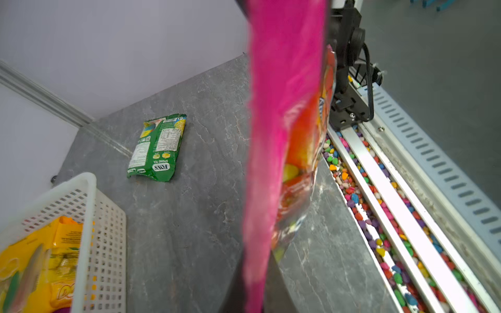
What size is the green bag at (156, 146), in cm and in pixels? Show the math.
Real size ≈ 15.3 cm
Endpoints: (149, 177), (163, 117)
Size in pixels = sqrt((163 - 149)^2 + (177 - 117)^2) = 62 px
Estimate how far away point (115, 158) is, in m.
0.475
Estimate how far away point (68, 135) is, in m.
0.593
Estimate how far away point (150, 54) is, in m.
0.520
